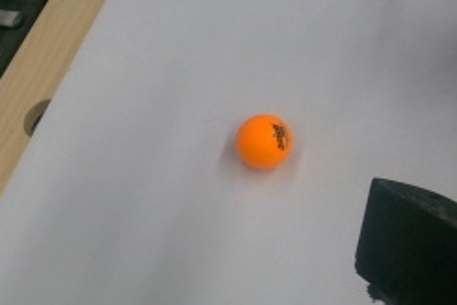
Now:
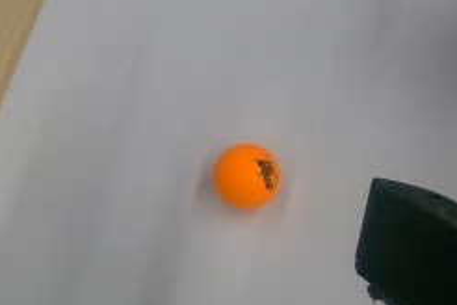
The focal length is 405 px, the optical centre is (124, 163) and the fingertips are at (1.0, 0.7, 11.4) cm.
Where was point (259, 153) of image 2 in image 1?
[274, 121]
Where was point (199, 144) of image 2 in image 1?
[225, 117]
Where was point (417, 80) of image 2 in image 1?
[413, 78]
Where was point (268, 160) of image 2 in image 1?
[282, 126]
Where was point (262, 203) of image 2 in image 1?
[276, 162]
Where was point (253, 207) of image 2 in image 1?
[268, 165]
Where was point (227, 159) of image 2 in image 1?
[248, 125]
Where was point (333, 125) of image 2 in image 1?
[340, 108]
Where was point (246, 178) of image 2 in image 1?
[262, 140]
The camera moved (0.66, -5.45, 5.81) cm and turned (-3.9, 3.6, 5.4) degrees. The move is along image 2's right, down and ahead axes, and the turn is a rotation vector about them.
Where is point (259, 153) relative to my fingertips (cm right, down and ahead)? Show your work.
Same point in image 1: (274, 121)
Lens distortion: small
With the camera's turn undone = (274, 121) rotated by (3.9, -3.6, -5.4) degrees = (241, 81)
Parallax in y = 81 − 153 = -72 px
Pixels from centre = 81 − 163 = -82 px
Depth = (focal length × move down − pixels from centre × move ahead) / parallax = (405 × (-5.45) − (-82) × 5.81) / (-72) = (-2207.25 − (-476.42)) / (-72) = -1730.83 / (-72) = 24.0 cm
Right of the camera = (x − centre x) × depth / focal length = (259 − 124) × 24.0 / 405 = 8.0 cm
Down from the camera = (y − centre y) × depth / focal length = (153 − 163) × 24.0 / 405 = -0.6 cm
From the fingertips = (right, down, depth) − fingertips = (8.0, -0.6, 24.0) − (1.0, 0.7, 11.4) = (7.0, -1.3, 12.6) cm
Between the fingers? no
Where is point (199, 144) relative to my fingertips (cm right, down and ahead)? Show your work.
Same point in image 1: (225, 117)
Lens distortion: small
With the camera's turn undone = (225, 117) rotated by (3.9, -3.6, -5.4) degrees = (193, 82)
Parallax in y = 82 − 144 = -62 px
Pixels from centre = 82 − 163 = -81 px
Depth = (focal length × move down − pixels from centre × move ahead) / parallax = (405 × (-5.45) − (-81) × 5.81) / (-62) = (-2207.25 − (-470.61)) / (-62) = -1736.64 / (-62) = 28.0 cm
Right of the camera = (x − centre x) × depth / focal length = (199 − 124) × 28.0 / 405 = 5.2 cm
Down from the camera = (y − centre y) × depth / focal length = (144 − 163) × 28.0 / 405 = -1.3 cm
From the fingertips = (right, down, depth) − fingertips = (5.2, -1.3, 28.0) − (1.0, 0.7, 11.4) = (4.2, -2.0, 16.6) cm
Between the fingers? no
